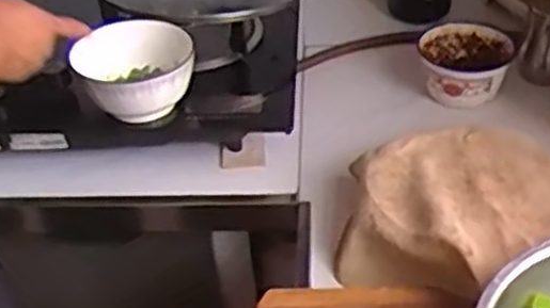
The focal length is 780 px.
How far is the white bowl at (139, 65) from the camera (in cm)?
101.7
